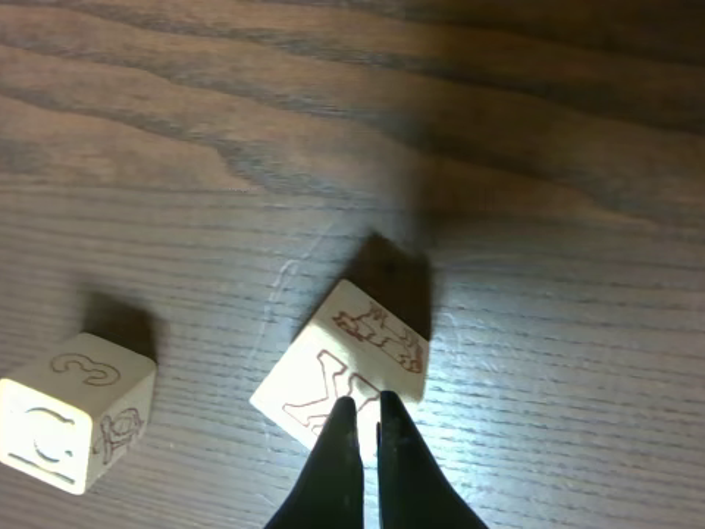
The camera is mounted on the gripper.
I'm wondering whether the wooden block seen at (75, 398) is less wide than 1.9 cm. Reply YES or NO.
NO
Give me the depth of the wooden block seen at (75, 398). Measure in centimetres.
12.8 cm
